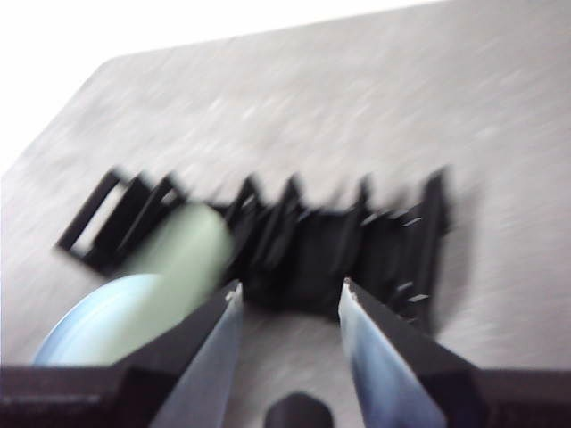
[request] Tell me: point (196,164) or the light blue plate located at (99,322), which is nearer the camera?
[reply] The light blue plate located at (99,322).
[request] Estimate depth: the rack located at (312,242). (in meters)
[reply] 0.414 meters.
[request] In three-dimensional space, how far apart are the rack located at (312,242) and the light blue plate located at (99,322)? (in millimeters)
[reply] 237 millimeters.
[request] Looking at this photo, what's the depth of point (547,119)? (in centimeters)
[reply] 41.6 centimeters.
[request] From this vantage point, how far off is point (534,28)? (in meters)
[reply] 0.500 meters.
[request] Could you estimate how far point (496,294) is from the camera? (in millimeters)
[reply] 334 millimeters.
